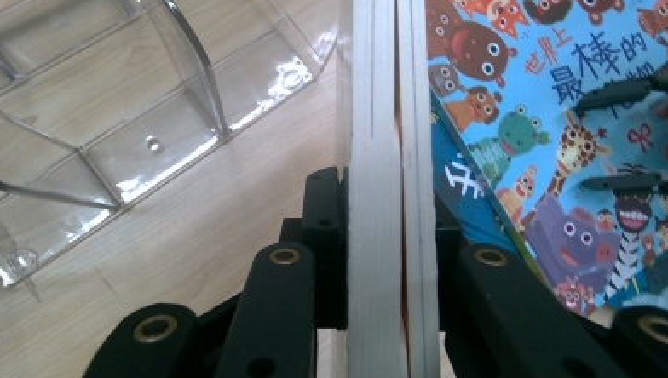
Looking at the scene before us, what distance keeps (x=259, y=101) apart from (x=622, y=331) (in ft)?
0.765

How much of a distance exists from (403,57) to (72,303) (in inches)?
9.57

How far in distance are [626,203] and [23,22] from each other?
1.415 ft

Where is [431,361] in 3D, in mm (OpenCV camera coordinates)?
(19, 33, 70)

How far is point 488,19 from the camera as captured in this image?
0.268 m

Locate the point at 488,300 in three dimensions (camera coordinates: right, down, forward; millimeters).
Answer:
(26, 19, 64)

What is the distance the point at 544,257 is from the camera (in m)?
0.258

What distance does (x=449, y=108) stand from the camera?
25.3 cm

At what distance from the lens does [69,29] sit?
0.233 meters

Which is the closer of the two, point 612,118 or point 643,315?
point 643,315

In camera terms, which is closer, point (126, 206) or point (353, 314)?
point (353, 314)

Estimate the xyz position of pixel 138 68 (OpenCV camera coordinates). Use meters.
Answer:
(-0.128, -0.079, 0.240)

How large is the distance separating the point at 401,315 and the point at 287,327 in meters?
0.025

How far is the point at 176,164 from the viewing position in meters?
0.239

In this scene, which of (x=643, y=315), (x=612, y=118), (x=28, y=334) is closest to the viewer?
(x=643, y=315)

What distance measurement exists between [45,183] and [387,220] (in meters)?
0.240

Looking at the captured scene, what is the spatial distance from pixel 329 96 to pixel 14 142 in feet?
0.659

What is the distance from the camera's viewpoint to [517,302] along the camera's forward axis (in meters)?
0.062

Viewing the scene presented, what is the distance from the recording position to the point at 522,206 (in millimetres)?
258

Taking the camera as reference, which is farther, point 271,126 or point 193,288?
point 271,126

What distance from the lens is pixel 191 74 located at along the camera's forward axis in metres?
0.247

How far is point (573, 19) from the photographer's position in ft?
0.933

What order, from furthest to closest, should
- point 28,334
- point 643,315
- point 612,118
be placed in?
point 612,118 > point 28,334 > point 643,315
